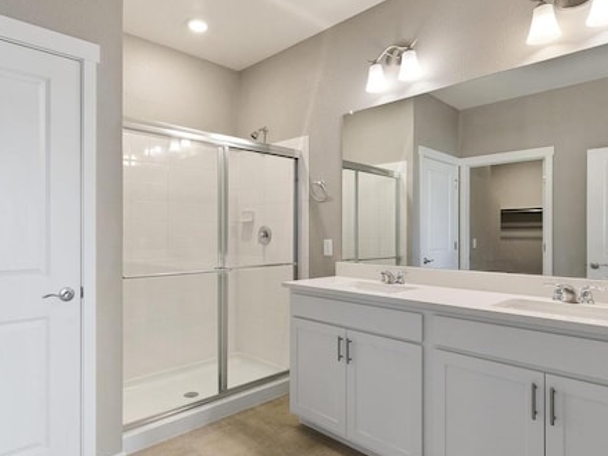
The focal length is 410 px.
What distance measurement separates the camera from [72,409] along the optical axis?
172cm

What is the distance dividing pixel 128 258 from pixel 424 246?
189 centimetres

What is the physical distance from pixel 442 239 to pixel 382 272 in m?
0.39

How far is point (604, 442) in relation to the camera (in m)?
1.35

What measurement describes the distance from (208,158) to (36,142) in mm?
1241

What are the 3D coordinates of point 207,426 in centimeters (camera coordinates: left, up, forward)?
(60, -123, 239)

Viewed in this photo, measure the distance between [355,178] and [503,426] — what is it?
175 cm

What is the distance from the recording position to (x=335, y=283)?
2445 mm

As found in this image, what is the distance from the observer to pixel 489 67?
227 cm

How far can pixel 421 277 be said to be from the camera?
2.45 m

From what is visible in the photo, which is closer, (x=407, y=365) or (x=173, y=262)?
(x=407, y=365)

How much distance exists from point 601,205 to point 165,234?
8.16ft

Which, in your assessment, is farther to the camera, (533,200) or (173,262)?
(173,262)

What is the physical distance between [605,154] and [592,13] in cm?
61

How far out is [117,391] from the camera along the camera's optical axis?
190cm

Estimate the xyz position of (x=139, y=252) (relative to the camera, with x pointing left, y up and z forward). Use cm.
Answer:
(114, -17, 272)

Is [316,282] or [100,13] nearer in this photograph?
[100,13]

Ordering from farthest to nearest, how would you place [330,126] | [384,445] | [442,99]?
[330,126]
[442,99]
[384,445]

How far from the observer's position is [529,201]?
213 centimetres

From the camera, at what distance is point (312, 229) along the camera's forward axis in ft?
10.1

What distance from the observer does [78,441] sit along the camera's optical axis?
1735 mm

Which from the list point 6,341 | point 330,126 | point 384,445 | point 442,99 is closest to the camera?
point 6,341

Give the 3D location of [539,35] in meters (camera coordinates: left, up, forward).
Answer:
(-1.08, 0.88, 2.06)
